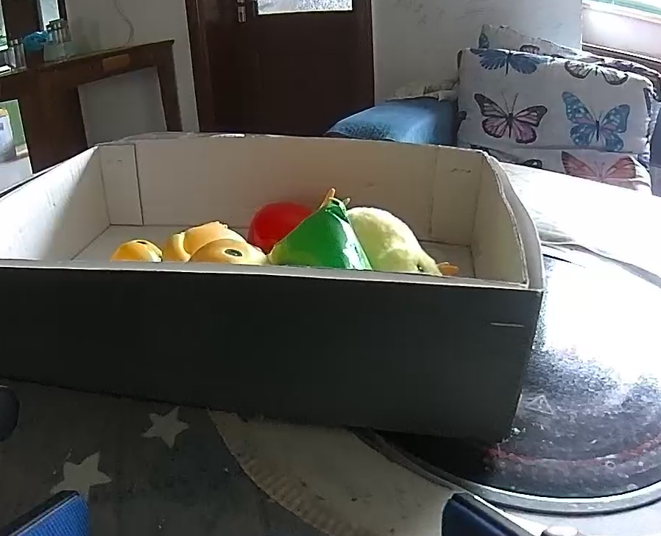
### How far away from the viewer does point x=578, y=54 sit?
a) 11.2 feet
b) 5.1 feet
b) 5.1 feet

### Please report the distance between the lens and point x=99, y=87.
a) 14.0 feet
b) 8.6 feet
b) 8.6 feet

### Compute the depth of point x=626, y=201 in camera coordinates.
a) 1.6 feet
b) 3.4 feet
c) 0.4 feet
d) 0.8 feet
a) 1.6 feet

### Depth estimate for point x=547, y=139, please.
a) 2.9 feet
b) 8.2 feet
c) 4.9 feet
c) 4.9 feet

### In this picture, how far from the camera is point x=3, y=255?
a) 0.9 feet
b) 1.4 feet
a) 0.9 feet

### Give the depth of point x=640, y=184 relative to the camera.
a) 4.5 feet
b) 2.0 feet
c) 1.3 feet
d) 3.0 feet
a) 4.5 feet

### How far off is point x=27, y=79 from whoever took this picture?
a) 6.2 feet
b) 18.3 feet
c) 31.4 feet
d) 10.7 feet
a) 6.2 feet

